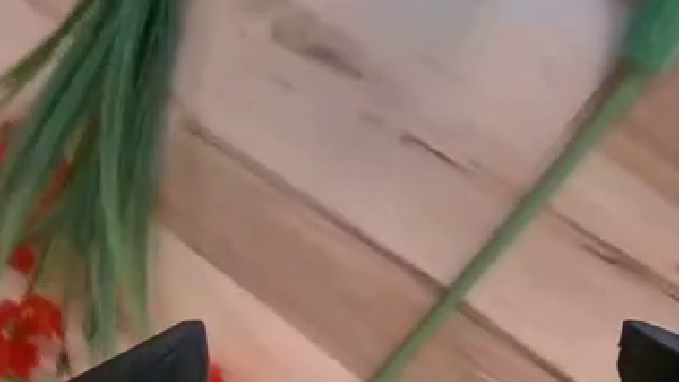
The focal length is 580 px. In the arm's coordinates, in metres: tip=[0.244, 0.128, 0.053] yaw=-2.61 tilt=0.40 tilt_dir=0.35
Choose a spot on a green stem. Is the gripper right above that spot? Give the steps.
Green stem: at (463, 286)
Going straight down, the gripper lands at: (490, 249)
Gap right in the picture ≈ -0.007 m
Gap up in the picture ≈ -0.012 m
Picture right, in the arm's axes = (cos(yaw), sin(yaw)) = (cos(-2.61), sin(-2.61)) = (-0.862, -0.507)
Picture up, in the arm's axes = (-sin(yaw), cos(yaw)) = (0.507, -0.862)
Move = gap right × picture right + gap up × picture up = -0.007 × (-0.862, -0.507) + (-0.012) × (0.507, -0.862) = (0.000, 0.014) m
New position = tip + move = (0.244, 0.128) + (0.000, 0.014) = (0.244, 0.142) m
Distance to move = √(0.000² + 0.014²) = 0.014 m
Lined up (within 0.02 m)? 0.014 < 0.02, so yes
